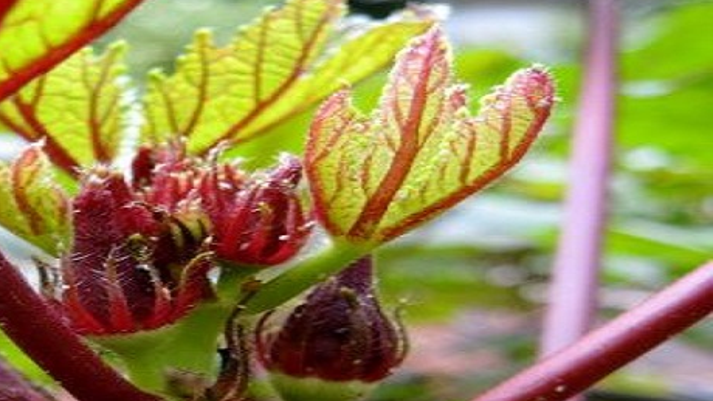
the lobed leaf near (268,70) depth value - 23cm
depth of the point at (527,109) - 20cm
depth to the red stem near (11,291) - 19cm
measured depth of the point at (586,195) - 30cm
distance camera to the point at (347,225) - 20cm
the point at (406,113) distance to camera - 20cm
